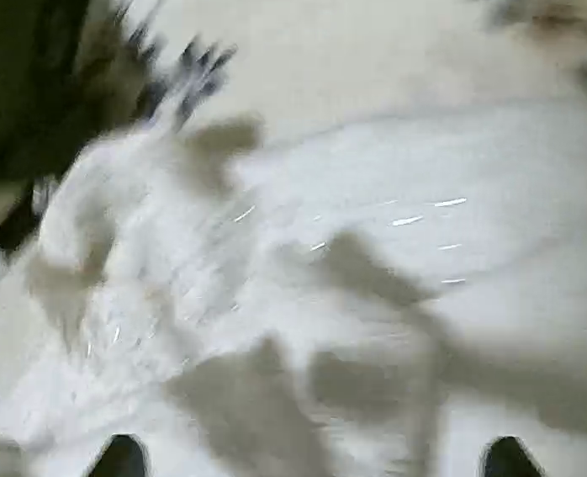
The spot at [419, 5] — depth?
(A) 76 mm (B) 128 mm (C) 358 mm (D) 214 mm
(D) 214 mm
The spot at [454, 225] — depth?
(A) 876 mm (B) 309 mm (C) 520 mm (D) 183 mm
(D) 183 mm
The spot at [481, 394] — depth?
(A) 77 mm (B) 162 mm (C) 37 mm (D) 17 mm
(B) 162 mm
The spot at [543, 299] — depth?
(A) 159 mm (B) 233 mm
(A) 159 mm
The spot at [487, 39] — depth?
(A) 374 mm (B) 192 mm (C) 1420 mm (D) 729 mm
(B) 192 mm
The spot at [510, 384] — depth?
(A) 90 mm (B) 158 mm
(B) 158 mm
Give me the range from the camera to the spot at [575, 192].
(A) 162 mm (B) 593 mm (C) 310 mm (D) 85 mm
(A) 162 mm
